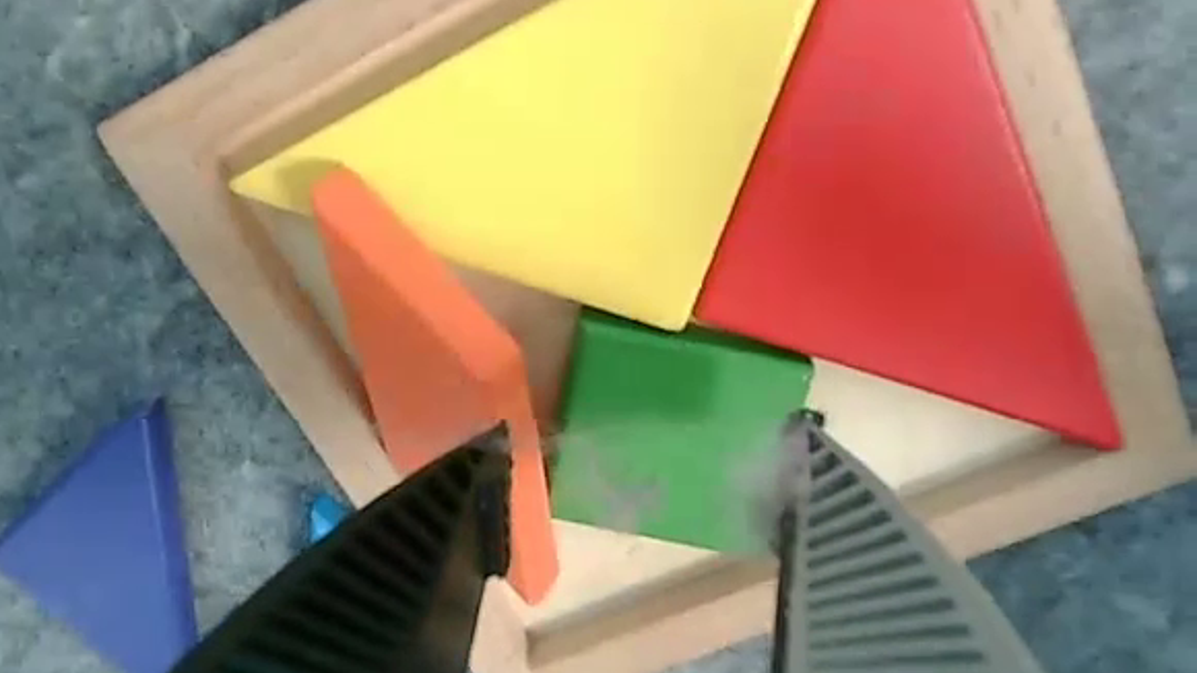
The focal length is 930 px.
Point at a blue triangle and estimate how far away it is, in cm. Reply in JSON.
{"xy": [93, 537], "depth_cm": 15.7}
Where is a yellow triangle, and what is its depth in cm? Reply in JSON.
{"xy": [599, 114], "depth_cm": 12.5}
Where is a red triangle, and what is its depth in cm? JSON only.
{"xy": [909, 197], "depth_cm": 12.6}
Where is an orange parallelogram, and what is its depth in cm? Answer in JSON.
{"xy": [424, 351], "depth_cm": 12.0}
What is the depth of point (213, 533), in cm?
16.7
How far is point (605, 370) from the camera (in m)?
0.137
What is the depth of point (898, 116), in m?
0.122
